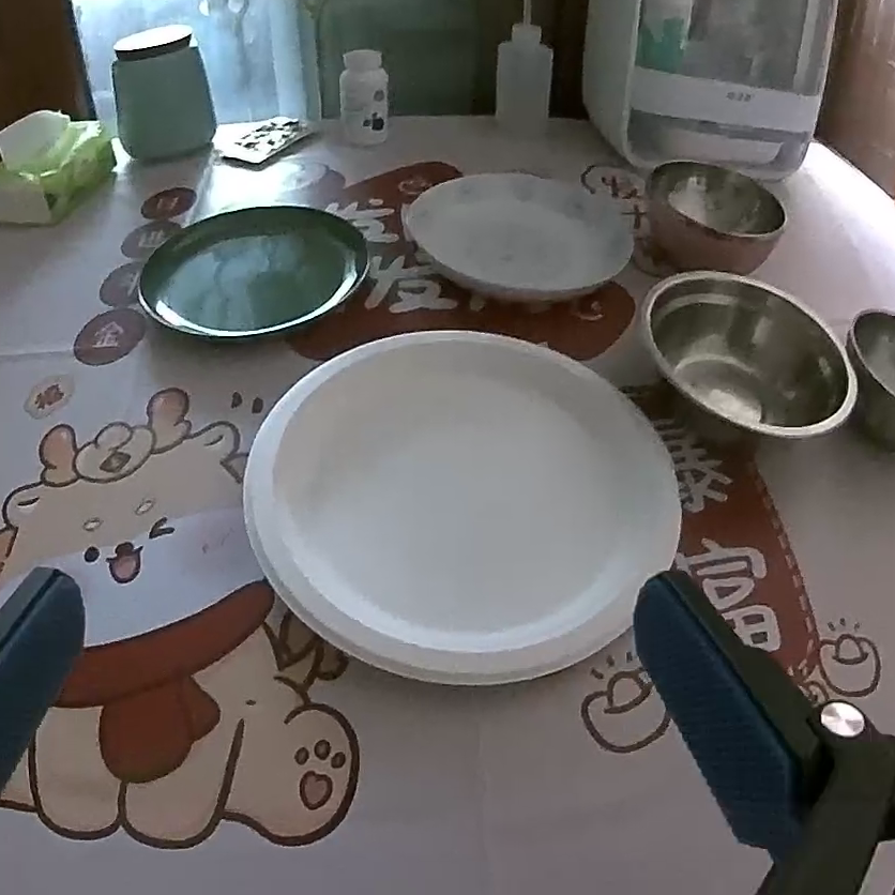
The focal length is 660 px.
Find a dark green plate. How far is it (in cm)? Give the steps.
Location: (253, 272)
Edge pixels: (139, 293), (369, 253)
Size in the image = √((369 - 139)² + (293 - 253)²) = 233 px
Actual size ≈ 17.5 cm
Depth = focal length × actual size / size in the image = 660 × 17.5 / 233 = 49.6 cm
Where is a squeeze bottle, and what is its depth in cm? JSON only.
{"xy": [524, 76], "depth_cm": 64.3}
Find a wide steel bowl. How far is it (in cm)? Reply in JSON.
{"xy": [748, 354], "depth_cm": 39.6}
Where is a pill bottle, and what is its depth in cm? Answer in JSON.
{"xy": [365, 97], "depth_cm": 64.0}
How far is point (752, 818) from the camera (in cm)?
6.1
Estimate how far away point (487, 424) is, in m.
0.383
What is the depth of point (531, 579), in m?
0.305
